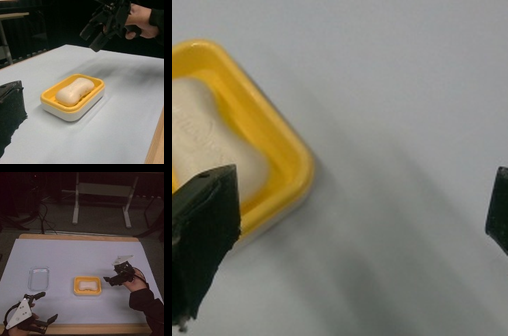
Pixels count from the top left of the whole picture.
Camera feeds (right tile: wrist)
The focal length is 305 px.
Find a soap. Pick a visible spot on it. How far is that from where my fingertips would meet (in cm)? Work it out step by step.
Where the fingertips would meet: at (356, 191), depth ≈ 11.2 cm
Soap: at (193, 138), depth ≈ 16.7 cm
Forward = object depth - fingertip depth = 16.7 - 11.2 = 5.5 cm
Right of the fingertips ≈ -8.5 cm
Down from the fingertips ≈ -2.5 cm
Distance = √(forward² + right² + down²) = √(5.5² + (-8.5)² + (-2.5)²) = 10.4 cm
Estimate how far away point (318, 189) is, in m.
0.208
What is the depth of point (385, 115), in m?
0.237
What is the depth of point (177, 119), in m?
0.170
